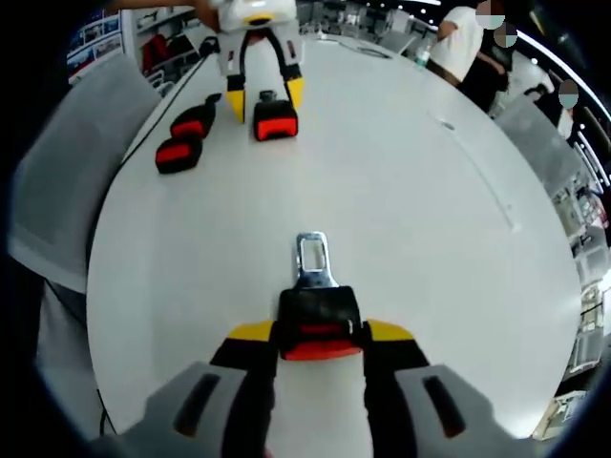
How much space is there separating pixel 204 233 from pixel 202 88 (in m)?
0.369

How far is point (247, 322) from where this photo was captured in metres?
0.129

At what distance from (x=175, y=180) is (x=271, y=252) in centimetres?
14.0

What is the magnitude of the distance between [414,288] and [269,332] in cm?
12.6

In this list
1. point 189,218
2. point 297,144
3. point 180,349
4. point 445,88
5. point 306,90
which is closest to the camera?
point 180,349

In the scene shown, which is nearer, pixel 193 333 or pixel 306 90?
pixel 193 333

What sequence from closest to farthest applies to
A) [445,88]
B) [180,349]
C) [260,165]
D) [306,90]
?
[180,349]
[260,165]
[306,90]
[445,88]

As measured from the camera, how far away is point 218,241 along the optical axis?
6.05 inches

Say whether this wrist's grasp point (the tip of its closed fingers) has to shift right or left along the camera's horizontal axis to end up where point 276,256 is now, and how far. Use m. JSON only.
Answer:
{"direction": "left", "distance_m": 0.032}

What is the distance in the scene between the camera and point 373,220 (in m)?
0.179

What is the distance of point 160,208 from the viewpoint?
161mm

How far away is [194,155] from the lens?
17.1 centimetres

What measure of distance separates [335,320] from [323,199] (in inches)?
4.33

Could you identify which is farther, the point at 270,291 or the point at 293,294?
the point at 270,291

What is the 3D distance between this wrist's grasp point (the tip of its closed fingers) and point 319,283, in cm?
2.9

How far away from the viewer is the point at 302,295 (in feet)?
0.393

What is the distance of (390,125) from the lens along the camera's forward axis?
0.882 ft

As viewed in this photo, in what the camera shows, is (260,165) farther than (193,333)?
Yes

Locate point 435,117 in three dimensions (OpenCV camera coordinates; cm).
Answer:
(27.3, -25.6, 33.1)

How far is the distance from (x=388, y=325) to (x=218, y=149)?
0.238 metres

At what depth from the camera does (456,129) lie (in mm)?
330

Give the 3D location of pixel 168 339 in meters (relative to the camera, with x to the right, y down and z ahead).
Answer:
(-0.112, 0.082, 0.111)

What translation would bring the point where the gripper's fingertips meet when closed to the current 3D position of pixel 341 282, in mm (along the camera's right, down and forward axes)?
(18, -24, 24)

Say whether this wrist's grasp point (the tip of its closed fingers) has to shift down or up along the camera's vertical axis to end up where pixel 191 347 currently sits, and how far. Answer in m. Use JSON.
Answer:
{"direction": "down", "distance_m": 0.023}

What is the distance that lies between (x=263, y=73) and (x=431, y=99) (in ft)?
1.485

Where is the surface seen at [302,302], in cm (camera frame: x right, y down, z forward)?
(-0.6, 4.2, 11.6)

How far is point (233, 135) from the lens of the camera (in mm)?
217
